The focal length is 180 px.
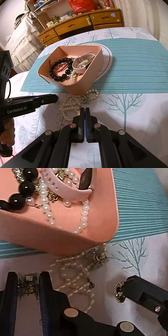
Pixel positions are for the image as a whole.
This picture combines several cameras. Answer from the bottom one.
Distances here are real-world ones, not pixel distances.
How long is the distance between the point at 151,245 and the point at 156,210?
0.086 meters

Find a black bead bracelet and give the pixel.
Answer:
(26,169)

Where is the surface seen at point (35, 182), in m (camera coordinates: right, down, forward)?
(-0.043, -0.066, 0.158)

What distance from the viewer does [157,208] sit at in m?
0.328

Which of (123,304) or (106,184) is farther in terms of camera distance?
(123,304)

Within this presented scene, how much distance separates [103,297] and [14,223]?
0.123 meters

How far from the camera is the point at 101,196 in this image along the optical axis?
0.183m

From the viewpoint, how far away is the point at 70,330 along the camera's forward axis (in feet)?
0.260

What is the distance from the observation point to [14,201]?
0.441 feet

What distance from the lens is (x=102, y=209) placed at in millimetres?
177

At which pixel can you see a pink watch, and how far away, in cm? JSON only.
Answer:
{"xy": [73, 191], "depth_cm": 15.7}

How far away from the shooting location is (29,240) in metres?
0.134

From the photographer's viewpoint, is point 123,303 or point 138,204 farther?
point 138,204

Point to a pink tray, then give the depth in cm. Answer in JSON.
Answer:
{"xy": [107, 197], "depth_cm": 17.4}

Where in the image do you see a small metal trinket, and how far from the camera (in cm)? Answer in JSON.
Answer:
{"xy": [29, 286], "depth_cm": 13.6}

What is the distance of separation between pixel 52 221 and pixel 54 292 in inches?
3.25

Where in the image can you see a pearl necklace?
(73,271)

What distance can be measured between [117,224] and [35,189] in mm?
80

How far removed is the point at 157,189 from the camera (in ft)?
1.175

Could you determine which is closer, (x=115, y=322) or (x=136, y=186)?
(x=115, y=322)

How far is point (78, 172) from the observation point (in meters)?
0.203

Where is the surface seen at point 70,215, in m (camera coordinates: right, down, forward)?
(-0.013, -0.037, 0.184)
